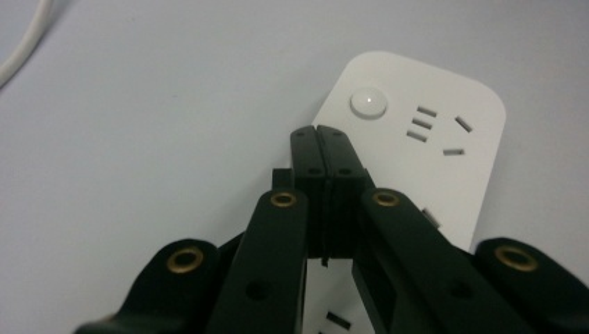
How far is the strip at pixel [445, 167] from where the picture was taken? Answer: About 111 mm
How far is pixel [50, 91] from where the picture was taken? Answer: About 178 mm
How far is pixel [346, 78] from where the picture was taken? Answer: About 132 mm
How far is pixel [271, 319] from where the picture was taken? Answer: About 46 mm
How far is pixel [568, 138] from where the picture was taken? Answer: About 147 mm
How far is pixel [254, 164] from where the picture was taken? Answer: About 149 mm
